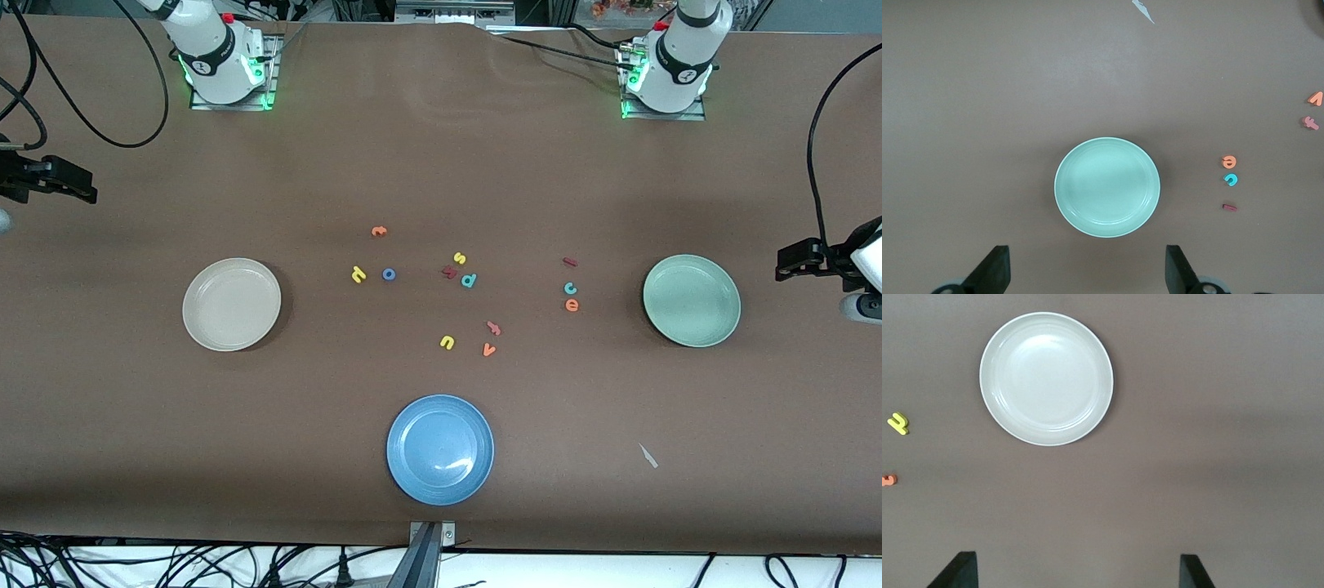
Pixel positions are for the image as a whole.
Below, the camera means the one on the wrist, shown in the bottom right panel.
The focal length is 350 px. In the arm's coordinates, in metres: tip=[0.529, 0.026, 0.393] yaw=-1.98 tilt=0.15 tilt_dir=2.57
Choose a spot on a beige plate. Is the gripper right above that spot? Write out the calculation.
Beige plate: at (1046, 379)
Where the gripper would land: (1100, 411)
Offset right in the image ≈ -0.083 m
Offset up in the image ≈ 0.048 m
Image right, in the arm's axes = (cos(yaw), sin(yaw)) = (cos(-1.98), sin(-1.98)) = (-0.398, -0.917)
Image up, in the arm's axes = (-sin(yaw), cos(yaw)) = (0.917, -0.398)
Move = offset right * image right + offset up * image up = -0.083 * (-0.398, -0.917) + 0.048 * (0.917, -0.398) = (0.077, 0.057) m
Goal = tip + move = (0.529, 0.026) + (0.077, 0.057) = (0.606, 0.083) m
Distance to move = sqrt(0.077^2 + 0.057^2) = 0.096 m
Lined up (within 0.02 m)? 0.096 >= 0.02, so no
